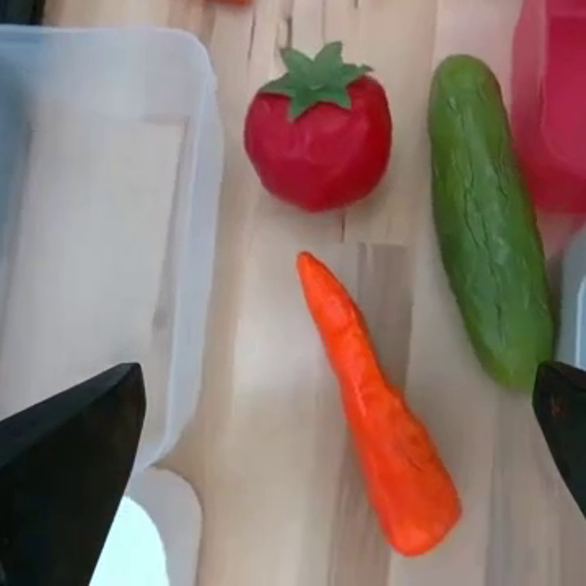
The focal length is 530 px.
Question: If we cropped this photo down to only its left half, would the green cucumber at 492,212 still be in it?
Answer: no

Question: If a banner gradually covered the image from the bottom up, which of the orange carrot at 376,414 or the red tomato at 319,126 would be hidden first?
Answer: the orange carrot

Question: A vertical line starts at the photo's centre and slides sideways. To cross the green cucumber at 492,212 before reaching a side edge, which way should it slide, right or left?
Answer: right

